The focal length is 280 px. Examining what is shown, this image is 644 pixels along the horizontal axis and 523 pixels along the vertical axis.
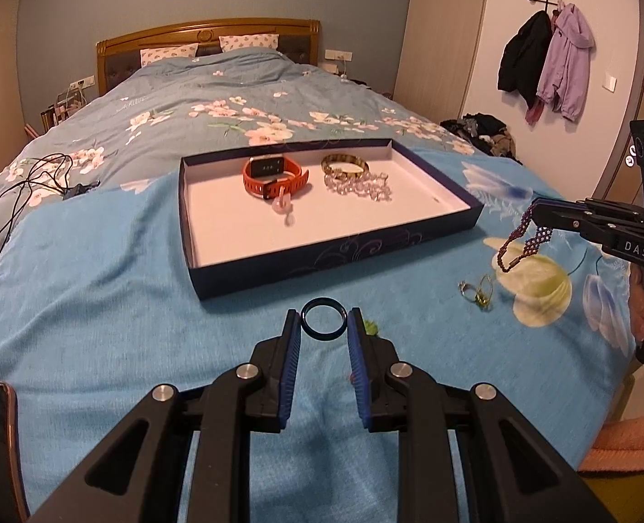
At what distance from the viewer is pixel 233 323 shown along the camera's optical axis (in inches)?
6.97

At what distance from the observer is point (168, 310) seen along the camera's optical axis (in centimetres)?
17.5

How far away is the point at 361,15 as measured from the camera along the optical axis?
5.592 feet

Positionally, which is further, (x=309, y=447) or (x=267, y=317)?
(x=267, y=317)

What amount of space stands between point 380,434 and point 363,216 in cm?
20.5

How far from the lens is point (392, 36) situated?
75.47 inches

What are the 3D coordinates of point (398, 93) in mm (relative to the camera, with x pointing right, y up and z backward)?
(750, 1628, -2305)

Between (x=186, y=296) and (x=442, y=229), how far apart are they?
0.777 feet

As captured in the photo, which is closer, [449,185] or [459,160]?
[449,185]

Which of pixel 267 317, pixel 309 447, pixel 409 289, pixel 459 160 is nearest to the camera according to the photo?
pixel 309 447

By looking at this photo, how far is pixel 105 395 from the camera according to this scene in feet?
0.392

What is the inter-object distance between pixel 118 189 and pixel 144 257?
15.0cm

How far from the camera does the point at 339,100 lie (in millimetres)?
1028

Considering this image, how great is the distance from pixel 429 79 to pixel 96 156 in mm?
2384

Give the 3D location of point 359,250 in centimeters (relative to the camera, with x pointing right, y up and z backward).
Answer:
(3.0, 0.9, -22.3)

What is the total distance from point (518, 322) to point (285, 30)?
234.5 cm

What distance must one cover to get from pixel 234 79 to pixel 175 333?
1.491m

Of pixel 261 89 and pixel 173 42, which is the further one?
pixel 173 42

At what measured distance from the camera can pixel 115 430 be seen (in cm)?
4.9

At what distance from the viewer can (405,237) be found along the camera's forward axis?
0.786 feet

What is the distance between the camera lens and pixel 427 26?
5.369 feet

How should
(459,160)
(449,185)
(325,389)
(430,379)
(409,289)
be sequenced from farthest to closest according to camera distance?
(459,160)
(449,185)
(409,289)
(325,389)
(430,379)

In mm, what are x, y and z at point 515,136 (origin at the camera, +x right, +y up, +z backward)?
(1251, 781, -1355)
